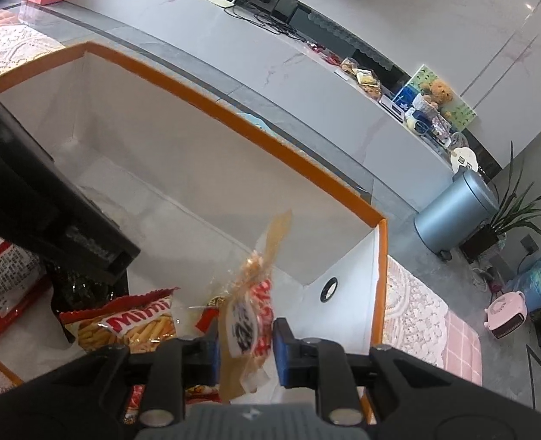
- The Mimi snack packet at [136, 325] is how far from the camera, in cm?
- Close to 16.6 cm.
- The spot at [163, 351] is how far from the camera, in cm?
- Close to 8.1 cm.
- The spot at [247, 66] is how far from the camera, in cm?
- Close to 143.2 cm.
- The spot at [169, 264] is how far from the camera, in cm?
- Close to 25.6 cm.
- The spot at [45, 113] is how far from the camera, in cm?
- Close to 21.5 cm.
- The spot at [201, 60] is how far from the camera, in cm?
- Close to 147.3 cm.
